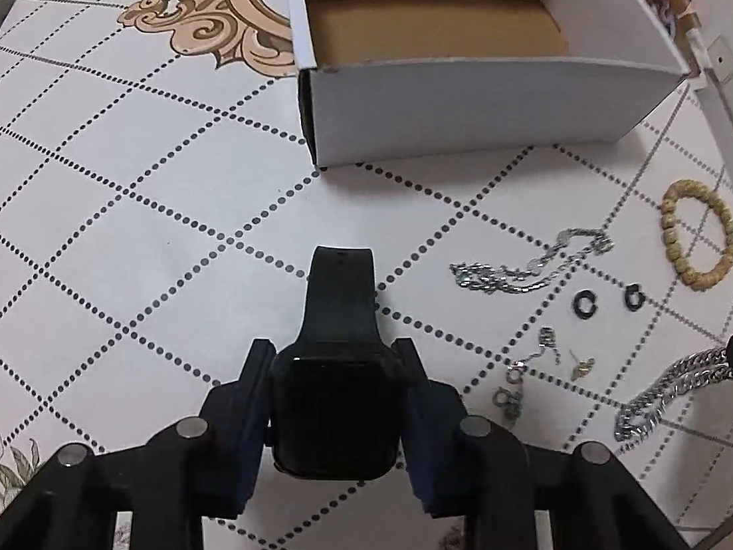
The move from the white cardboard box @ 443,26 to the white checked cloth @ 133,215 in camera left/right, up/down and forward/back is 0.16 meters left, 0.12 meters down and 0.03 meters back.
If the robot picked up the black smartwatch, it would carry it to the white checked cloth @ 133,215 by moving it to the left in the frame.
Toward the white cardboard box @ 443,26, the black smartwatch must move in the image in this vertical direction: up.
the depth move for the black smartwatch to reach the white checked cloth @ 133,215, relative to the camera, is farther
